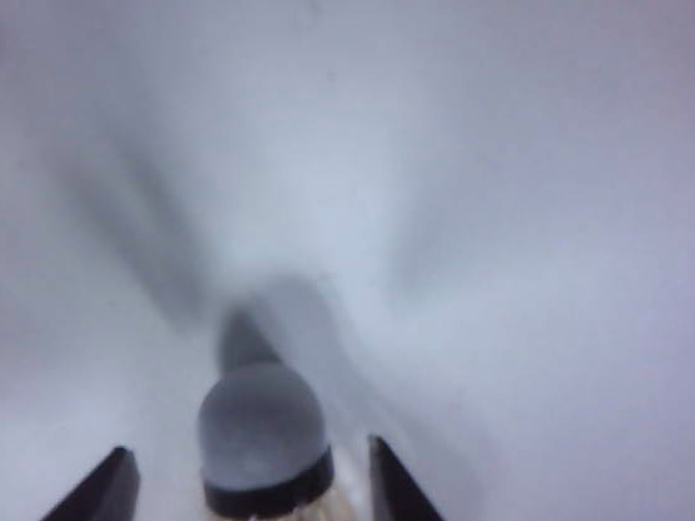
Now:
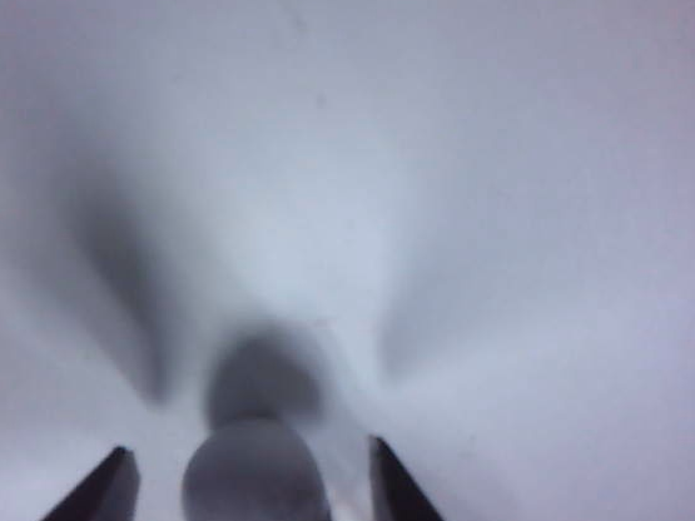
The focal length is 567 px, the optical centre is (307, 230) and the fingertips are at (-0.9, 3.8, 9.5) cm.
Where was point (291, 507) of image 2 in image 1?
[297, 435]
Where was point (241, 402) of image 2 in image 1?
[251, 349]
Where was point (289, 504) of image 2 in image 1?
[296, 432]
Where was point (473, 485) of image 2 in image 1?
[460, 434]
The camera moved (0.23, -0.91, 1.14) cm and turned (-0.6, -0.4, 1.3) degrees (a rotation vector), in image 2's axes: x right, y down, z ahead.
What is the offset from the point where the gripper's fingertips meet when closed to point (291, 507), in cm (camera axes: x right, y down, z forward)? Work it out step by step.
In image 1: (297, 435)
Lens distortion: small
Corrected for the turn = (297, 435) rotated by (0.6, 0.4, -1.3) degrees = (306, 428)
Shift in y = 428 - 507 = -79 px
Pixels from centre = 428 - 230 = 198 px
Depth = (focal length · move down - pixels from centre · move ahead) / shift = (567 · (-0.91) - 198 · 1.14) / (-79) = (-515.97 - 225.72) / (-79) = -741.69 / (-79) = 9.4 cm
Right of the camera = (x - centre x) · depth / focal length = (291 - 307) · 9.4 / 567 = -0.3 cm
Down from the camera = (y - centre y) · depth / focal length = (507 - 230) · 9.4 / 567 = 4.6 cm
From the fingertips = (right, down, depth) - fingertips = (-0.3, 4.6, 9.4) - (-0.9, 3.8, 9.5) = (0.6, 0.8, -0.1) cm
Between the fingers? yes
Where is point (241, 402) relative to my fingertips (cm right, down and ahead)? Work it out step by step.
In image 1: (251, 349)
Lens distortion: small
Corrected for the turn = (251, 349) rotated by (0.6, 0.4, -1.3) degrees = (258, 344)
Shift in y = 344 - 402 = -58 px
Pixels from centre = 344 - 230 = 114 px
Depth = (focal length · move down - pixels from centre · move ahead) / shift = (567 · (-0.91) - 114 · 1.14) / (-58) = (-515.97 - 129.96) / (-58) = -645.93 / (-58) = 11.1 cm
Right of the camera = (x - centre x) · depth / focal length = (241 - 307) · 11.1 / 567 = -1.3 cm
Down from the camera = (y - centre y) · depth / focal length = (402 - 230) · 11.1 / 567 = 3.4 cm
From the fingertips = (right, down, depth) - fingertips = (-1.3, 3.4, 11.1) - (-0.9, 3.8, 9.5) = (-0.4, -0.4, 1.6) cm
Between the fingers? no
